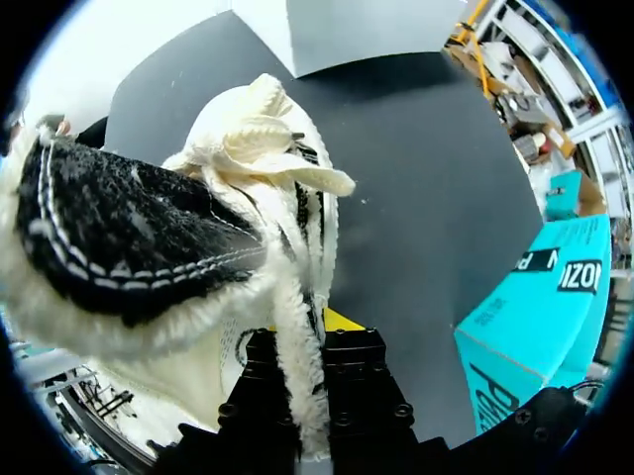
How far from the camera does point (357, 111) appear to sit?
0.22 m

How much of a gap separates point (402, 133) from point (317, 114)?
10.3cm

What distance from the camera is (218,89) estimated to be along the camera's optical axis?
22.3cm

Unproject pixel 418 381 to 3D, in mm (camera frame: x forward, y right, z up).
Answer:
(197, 131, -190)

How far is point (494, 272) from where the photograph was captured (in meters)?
0.20

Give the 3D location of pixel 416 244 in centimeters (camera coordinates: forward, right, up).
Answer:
(20.7, 10.7, -1.1)

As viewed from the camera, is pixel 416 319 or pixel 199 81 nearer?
pixel 416 319

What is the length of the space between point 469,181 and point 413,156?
0.279ft

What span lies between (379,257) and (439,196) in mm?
102

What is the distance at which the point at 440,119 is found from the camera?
0.21 meters

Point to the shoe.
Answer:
[189,248]

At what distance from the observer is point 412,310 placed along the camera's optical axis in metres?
0.20

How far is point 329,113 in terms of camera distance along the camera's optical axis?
216mm

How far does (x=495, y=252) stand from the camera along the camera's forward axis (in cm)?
20.3

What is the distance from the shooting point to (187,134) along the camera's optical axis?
22.0cm

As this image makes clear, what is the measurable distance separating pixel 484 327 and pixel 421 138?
234 millimetres

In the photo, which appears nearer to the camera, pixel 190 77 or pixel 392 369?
pixel 392 369
